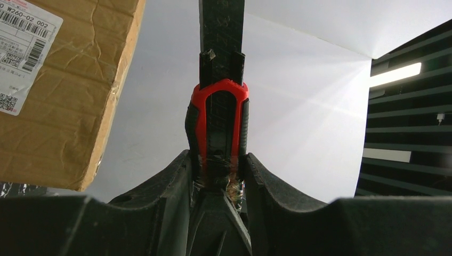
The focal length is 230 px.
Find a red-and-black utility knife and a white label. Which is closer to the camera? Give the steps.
Red-and-black utility knife: pixel (217, 113), depth ≈ 11.9 cm
White label: pixel (30, 25), depth ≈ 26.0 cm
Comparison: 11.9 < 26.0
Answer: red-and-black utility knife
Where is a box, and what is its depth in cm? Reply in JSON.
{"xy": [54, 136], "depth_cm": 26.8}
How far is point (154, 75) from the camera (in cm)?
74.3
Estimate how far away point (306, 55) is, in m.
0.839
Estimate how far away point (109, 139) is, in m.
0.709
